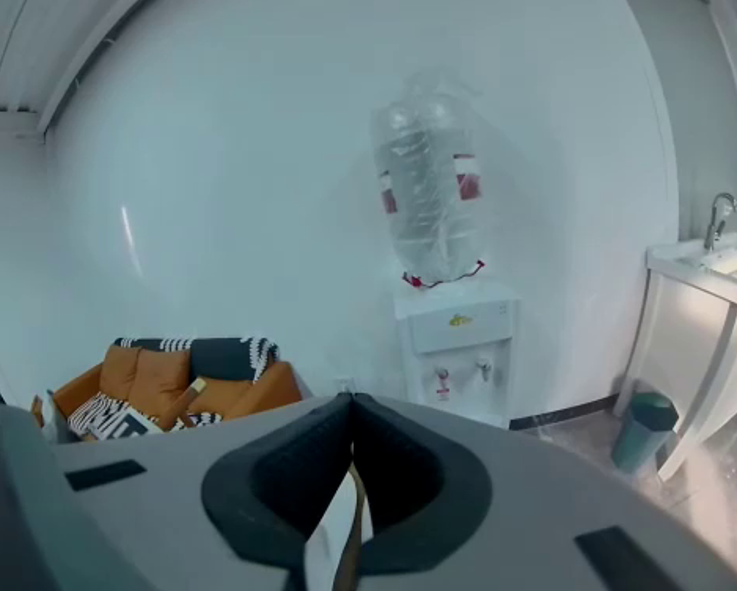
Along the camera's viewing axis, the point at <377, 58> is 56.7 cm out.
Measured from the camera, the closer of the point at <459, 308> and the point at <505, 234> is the point at <459, 308>.
From the lens, the point at <376, 82> is about 60.0 cm away.
